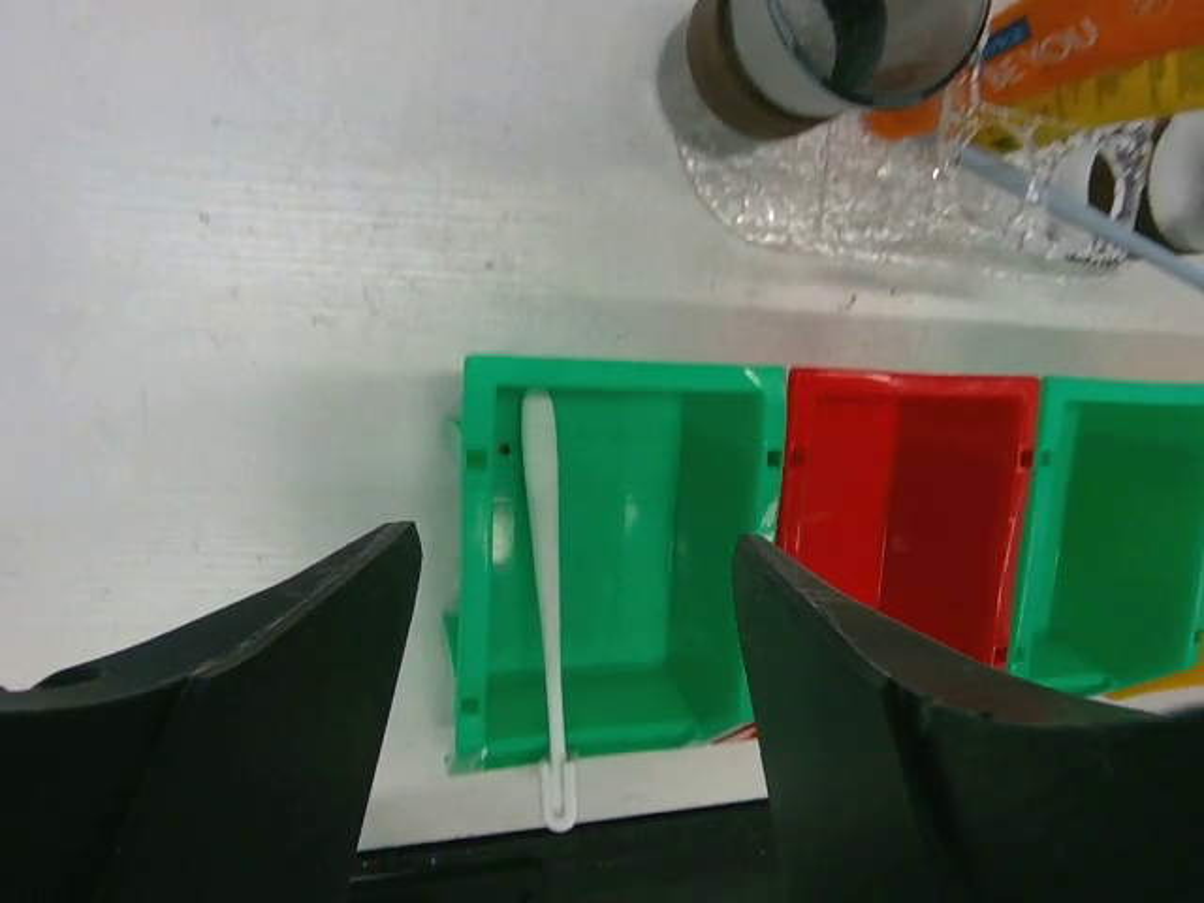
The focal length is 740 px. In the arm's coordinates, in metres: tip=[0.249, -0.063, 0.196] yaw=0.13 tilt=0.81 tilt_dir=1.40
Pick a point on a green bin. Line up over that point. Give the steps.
Green bin: at (666, 446)
Spot straight below the gripper: (494, 472)
Error right in the picture ≈ 0.093 m
Error up in the picture ≈ -0.001 m
Picture right, in the arm's axes = (cos(yaw), sin(yaw)) = (cos(0.13), sin(0.13)) = (0.992, 0.130)
Picture up, in the arm's axes = (-sin(yaw), cos(yaw)) = (-0.130, 0.992)
Move = error right · picture right + error up · picture up = 0.093 · (0.992, 0.130) + (-0.001) · (-0.130, 0.992) = (0.092, 0.011) m
Goal = tip + move = (0.249, -0.063) + (0.092, 0.011) = (0.341, -0.052) m
Distance to move = √(0.092² + 0.011²) = 0.093 m
Lined up before the move (within 0.02 m)? 0.093 ≥ 0.02, so no
